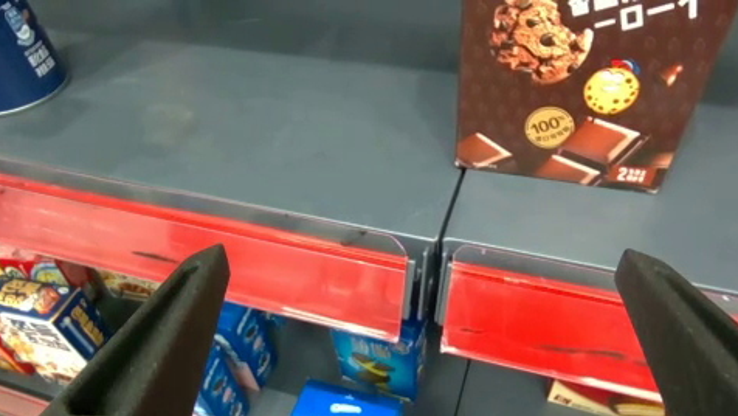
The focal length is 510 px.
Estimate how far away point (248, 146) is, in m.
0.27
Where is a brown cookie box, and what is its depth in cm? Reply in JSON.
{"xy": [596, 78], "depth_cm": 19.8}
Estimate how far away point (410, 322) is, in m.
0.25
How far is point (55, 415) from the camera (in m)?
0.07
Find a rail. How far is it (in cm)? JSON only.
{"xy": [284, 247], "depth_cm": 23.5}
